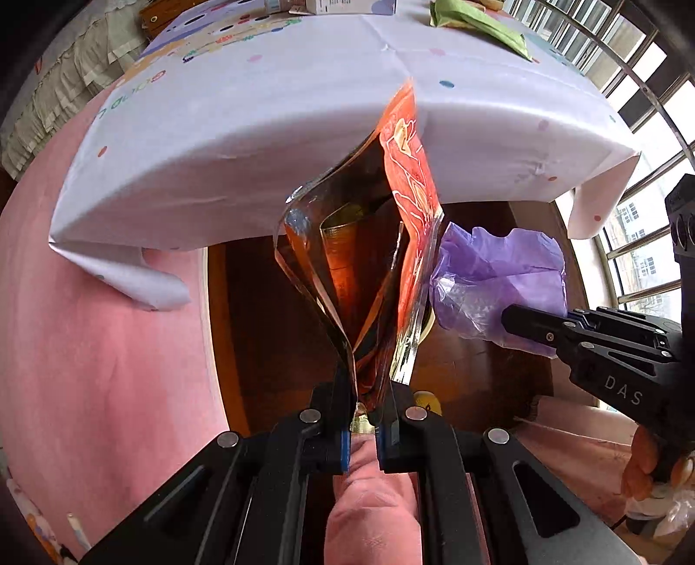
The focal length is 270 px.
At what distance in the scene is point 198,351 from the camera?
1.193 ft

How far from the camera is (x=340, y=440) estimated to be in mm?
69

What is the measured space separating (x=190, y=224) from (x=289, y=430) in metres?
0.129

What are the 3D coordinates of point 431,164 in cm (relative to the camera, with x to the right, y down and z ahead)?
(4.1, -7.3, 13.0)

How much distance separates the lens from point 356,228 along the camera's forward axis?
0.267ft

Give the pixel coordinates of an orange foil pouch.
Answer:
(403, 204)

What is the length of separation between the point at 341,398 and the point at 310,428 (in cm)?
1.7

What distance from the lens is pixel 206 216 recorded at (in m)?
0.130

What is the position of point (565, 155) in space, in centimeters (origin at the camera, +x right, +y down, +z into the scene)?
(14.6, -9.9, 12.4)

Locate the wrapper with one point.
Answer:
(499, 270)

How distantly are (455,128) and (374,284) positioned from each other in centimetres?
9.3

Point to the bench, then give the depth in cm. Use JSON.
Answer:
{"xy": [243, 144], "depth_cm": 9.3}

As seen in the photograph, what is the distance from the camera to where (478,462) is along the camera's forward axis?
6.1 centimetres

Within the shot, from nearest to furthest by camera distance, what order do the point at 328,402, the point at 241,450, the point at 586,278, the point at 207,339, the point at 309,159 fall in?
the point at 241,450
the point at 328,402
the point at 309,159
the point at 207,339
the point at 586,278

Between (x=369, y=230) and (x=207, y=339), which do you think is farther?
(x=207, y=339)

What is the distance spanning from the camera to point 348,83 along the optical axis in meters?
0.091

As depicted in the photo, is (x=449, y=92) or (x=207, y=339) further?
(x=207, y=339)

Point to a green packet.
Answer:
(478, 21)

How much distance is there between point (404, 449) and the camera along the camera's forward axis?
66 mm

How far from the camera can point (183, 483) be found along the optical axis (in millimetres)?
45

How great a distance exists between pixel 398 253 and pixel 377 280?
10mm
